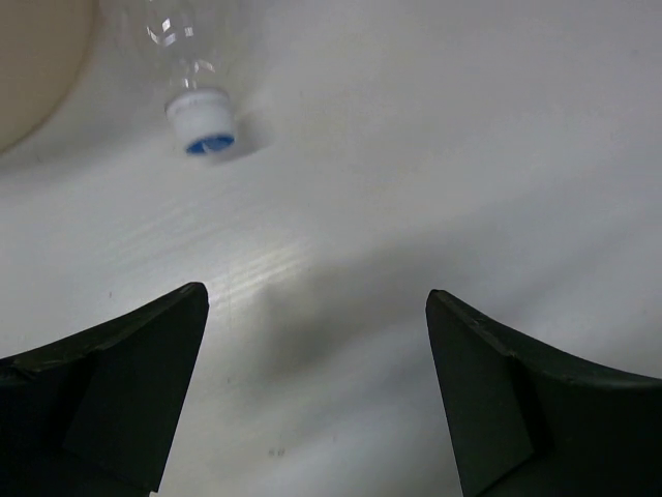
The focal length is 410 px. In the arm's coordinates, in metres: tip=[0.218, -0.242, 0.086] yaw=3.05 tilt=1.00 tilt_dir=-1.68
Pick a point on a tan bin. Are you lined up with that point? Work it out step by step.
Tan bin: at (44, 33)
Going straight down, the gripper lands at: (315, 298)
Error right in the picture ~ -0.133 m
Error up in the picture ~ 0.125 m
Picture right, in the arm's axes = (cos(yaw), sin(yaw)) = (cos(3.05), sin(3.05)) = (-0.996, 0.091)
Picture up, in the arm's axes = (-sin(yaw), cos(yaw)) = (-0.091, -0.996)
Move = error right * picture right + error up * picture up = -0.133 * (-0.996, 0.091) + 0.125 * (-0.091, -0.996) = (0.121, -0.137) m
Target = tip + move = (0.218, -0.242) + (0.121, -0.137) = (0.339, -0.379) m
Distance to move = sqrt(0.121**2 + (-0.137)**2) = 0.183 m
Lined up (within 0.02 m)? 0.183 >= 0.02, so no
